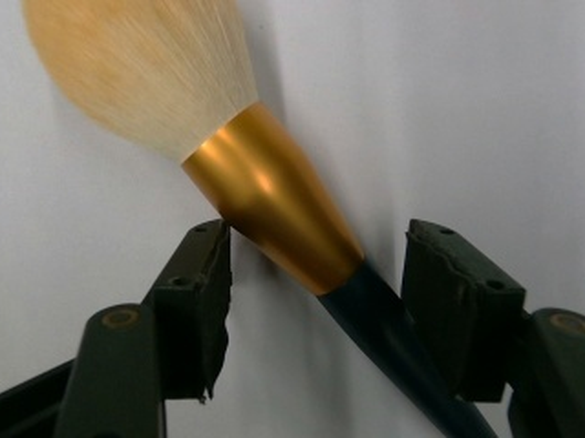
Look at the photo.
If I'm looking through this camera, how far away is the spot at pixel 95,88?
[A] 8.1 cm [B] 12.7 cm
[A]
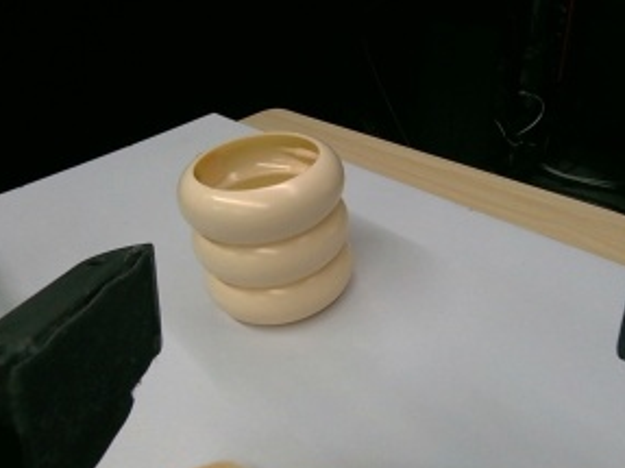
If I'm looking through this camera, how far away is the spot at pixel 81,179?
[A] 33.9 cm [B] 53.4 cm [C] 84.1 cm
[B]
